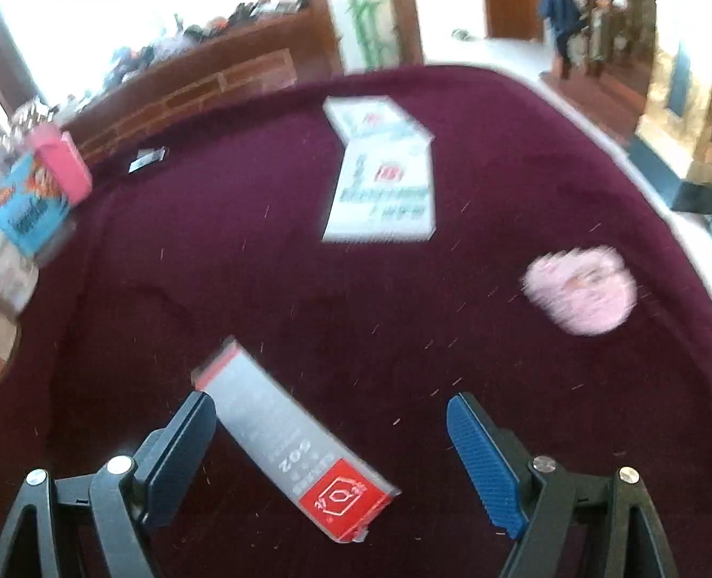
Query: Any idea how far the surface at 374,295 is from the surface at 434,497? No need to be exact. Say it as you would aloud.
Result: Four inches
Query: What's farther from the viewpoint: the surface at 198,360 or the surface at 241,110?
Result: The surface at 241,110
Query: Looking at this photo, what's the depth of the surface at 374,295? No need to be exact. Say it as you would aloud.
Result: Seven inches
Query: The surface at 122,330 or the surface at 93,106: which one is farther away from the camera?
Result: The surface at 93,106
Query: Pick the nearer of the surface at 480,274 and the surface at 434,497.
Result: The surface at 434,497
Query: Distance of the surface at 122,330 relative to the surface at 480,274? No need to be exact. Say it as you would aloud.
Result: Nine inches
